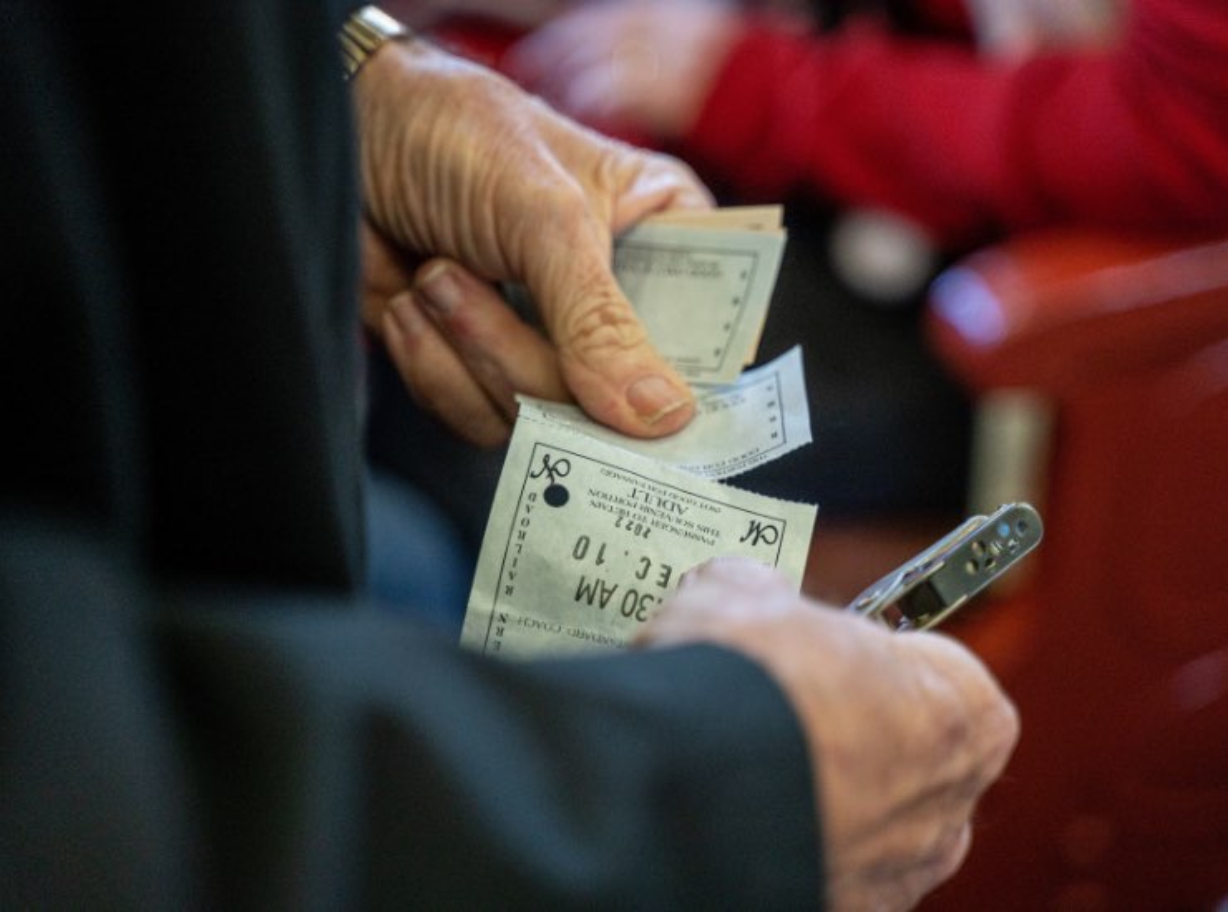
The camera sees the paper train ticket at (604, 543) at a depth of five hundred four millimetres.
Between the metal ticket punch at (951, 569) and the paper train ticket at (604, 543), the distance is eighty-seven millimetres.
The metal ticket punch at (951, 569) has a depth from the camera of four hundred eighty-seven millimetres.
